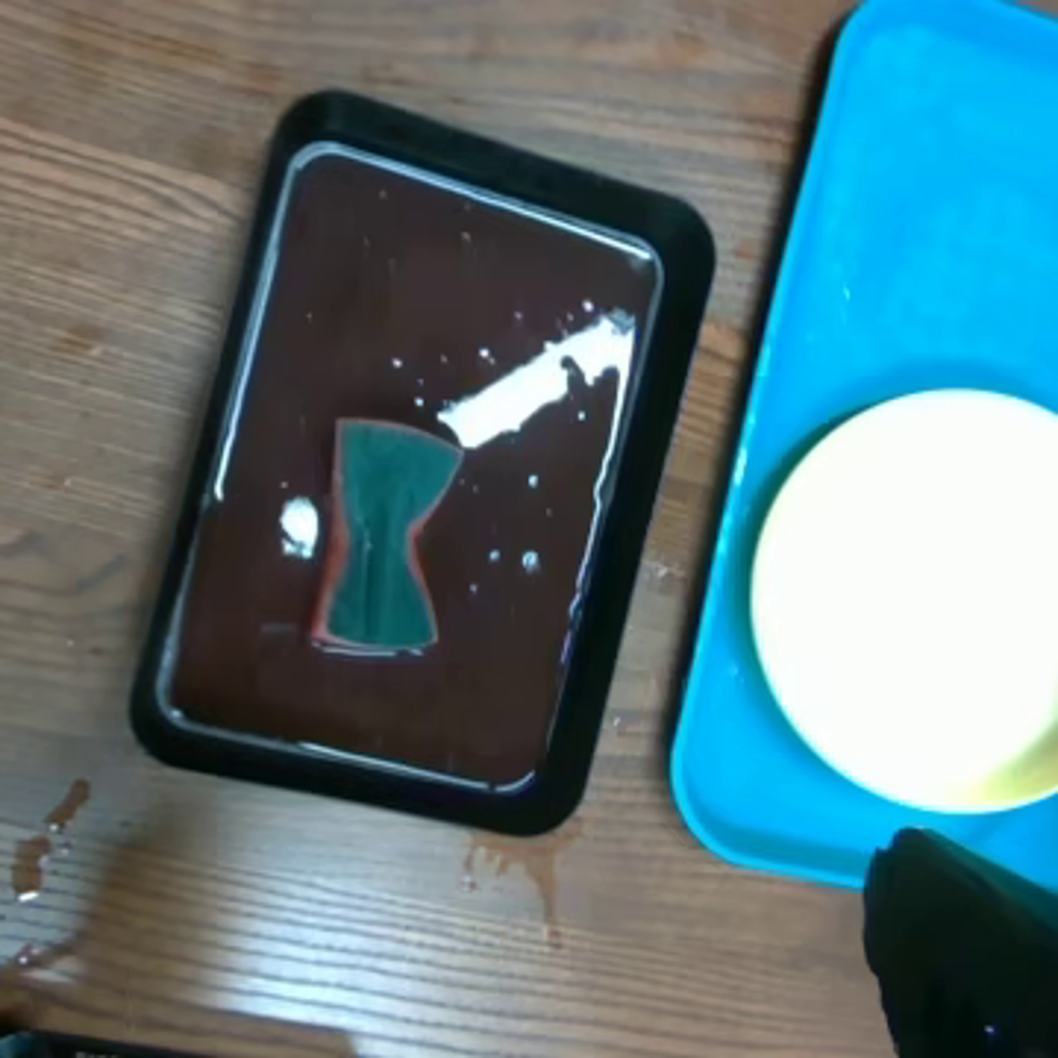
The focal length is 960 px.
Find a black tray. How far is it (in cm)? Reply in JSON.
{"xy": [545, 189], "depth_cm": 40.9}
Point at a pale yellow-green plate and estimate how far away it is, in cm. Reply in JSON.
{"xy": [956, 562], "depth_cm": 45.2}
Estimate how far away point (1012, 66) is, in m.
0.453
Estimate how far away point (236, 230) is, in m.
0.404
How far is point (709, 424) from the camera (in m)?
0.439
